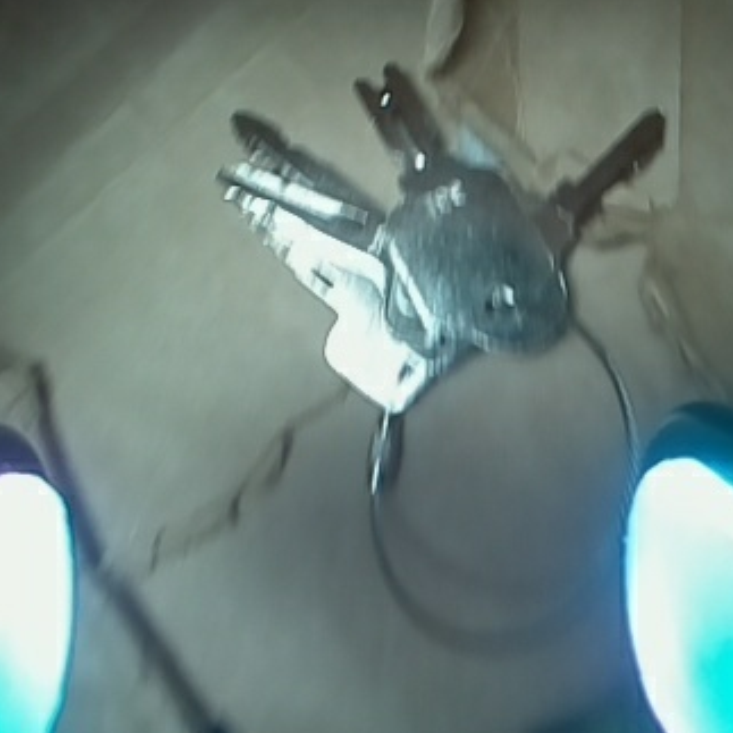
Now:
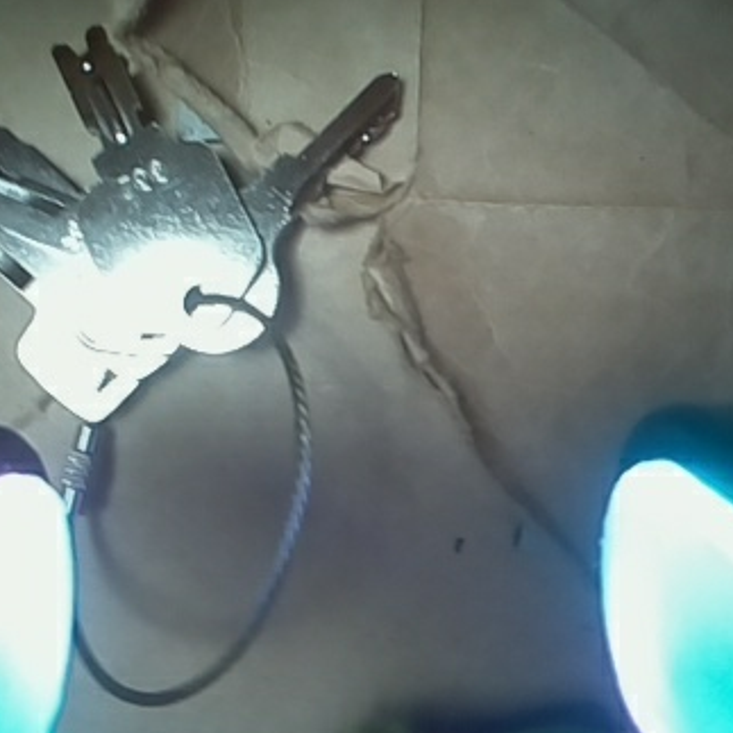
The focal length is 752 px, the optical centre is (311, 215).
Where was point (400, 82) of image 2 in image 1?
[663, 118]
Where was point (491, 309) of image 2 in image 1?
out of view
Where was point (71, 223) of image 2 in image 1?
[375, 237]
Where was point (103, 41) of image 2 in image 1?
[400, 79]
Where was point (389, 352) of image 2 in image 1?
[663, 356]
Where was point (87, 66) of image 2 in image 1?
[385, 100]
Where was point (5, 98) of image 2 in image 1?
[304, 123]
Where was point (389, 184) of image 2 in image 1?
[655, 208]
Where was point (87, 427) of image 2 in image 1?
[387, 415]
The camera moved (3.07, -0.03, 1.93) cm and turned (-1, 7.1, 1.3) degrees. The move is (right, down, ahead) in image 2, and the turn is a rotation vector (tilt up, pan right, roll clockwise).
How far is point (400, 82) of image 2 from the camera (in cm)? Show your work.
Same point in image 1: (663, 118)
Lens distortion: small
Without the rotation = (663, 118) rotated by (1, -7.1, -1.3) degrees = (554, 103)
Disparity in x = 554 - 400 = 154 px
Pixels from centre = 554 - 311 = 243 px
Depth = (focal length × move right - pixels from centre × move ahead) / disparity = (752 × 3.07 - 243 × 1.93) / 154 = (2308.64 - 468.99) / 154 = 1839.65 / 154 = 11.9 cm
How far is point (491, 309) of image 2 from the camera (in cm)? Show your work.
Same point in image 1: out of view, so can't triangulate
Estimated depth ≈ 10.9 cm
